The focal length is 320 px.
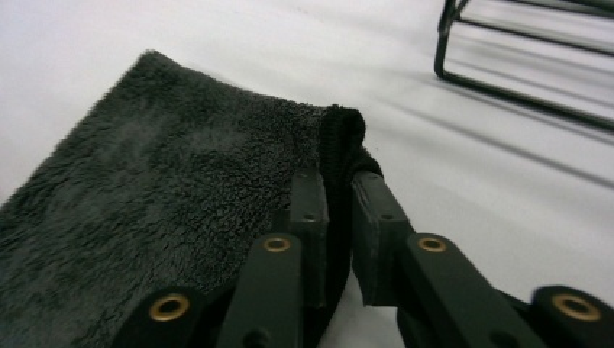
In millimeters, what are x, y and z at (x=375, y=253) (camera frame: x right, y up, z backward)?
(16, -18, -72)

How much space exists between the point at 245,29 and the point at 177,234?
0.149 metres

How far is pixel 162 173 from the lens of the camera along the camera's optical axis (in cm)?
13.5

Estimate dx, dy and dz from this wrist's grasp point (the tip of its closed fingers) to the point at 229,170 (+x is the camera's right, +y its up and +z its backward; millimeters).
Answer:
(-39, 8, -13)

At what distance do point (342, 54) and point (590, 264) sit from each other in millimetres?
142

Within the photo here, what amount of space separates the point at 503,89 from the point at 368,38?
7.6 cm

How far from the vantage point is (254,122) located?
0.141 m

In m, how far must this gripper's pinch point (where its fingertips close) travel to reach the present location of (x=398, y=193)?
0.034

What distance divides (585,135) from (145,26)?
0.272 metres

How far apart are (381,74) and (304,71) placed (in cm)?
4.2

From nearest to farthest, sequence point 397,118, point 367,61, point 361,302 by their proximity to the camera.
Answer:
point 361,302 < point 397,118 < point 367,61

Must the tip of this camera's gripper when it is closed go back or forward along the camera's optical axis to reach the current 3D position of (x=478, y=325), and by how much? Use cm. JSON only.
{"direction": "back", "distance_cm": 6.6}

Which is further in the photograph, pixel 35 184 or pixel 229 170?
pixel 35 184

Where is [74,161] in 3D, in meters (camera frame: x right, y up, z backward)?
(-0.116, 0.006, -0.157)

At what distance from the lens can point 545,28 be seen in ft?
0.519

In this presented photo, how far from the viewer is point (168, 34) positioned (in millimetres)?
220

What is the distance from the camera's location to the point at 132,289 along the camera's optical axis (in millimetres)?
102

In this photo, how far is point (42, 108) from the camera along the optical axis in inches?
8.10

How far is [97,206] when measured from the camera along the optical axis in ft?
0.435

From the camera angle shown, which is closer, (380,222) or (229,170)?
(380,222)

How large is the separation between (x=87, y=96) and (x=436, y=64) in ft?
0.693

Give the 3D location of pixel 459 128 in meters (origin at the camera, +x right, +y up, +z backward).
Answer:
(0.068, 0.020, -0.140)

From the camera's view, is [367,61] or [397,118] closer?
[397,118]

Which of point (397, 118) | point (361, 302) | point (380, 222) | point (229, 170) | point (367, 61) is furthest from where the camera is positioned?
point (367, 61)

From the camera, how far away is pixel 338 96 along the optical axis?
162 mm

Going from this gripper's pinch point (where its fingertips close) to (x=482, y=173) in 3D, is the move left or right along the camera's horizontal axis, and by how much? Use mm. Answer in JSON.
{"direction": "right", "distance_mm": 63}

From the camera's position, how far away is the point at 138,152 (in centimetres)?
14.8
